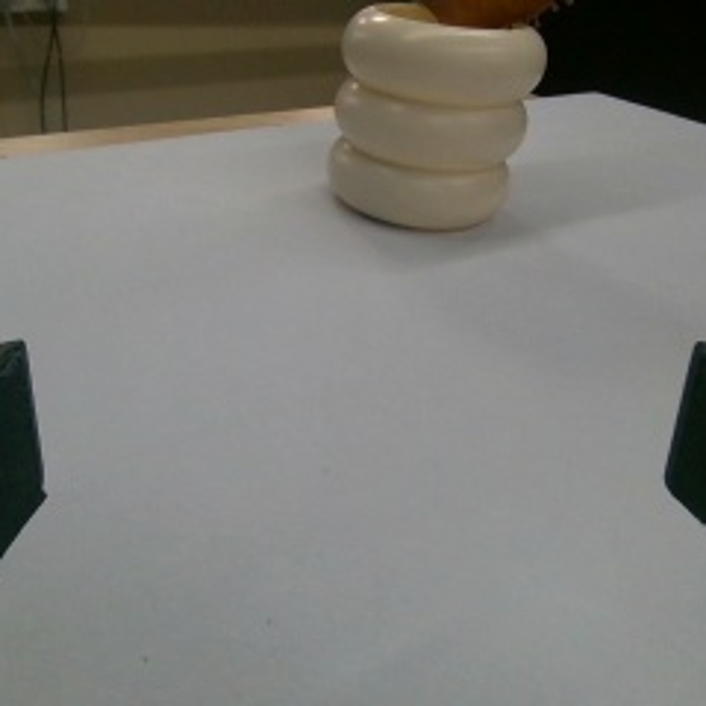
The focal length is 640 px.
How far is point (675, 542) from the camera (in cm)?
18.3
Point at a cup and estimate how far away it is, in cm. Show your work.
Pixel: (436, 122)
Edges: (336, 100), (521, 136)
Size in pixels = √((521 − 336)² + (136 − 100)²) = 188 px
Physical size ≈ 9.7 cm
Distance = focal length × physical size ÷ size in pixels = 640 × 9.7 ÷ 188 = 33.0 cm
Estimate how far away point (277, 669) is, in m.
0.144
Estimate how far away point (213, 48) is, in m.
1.572
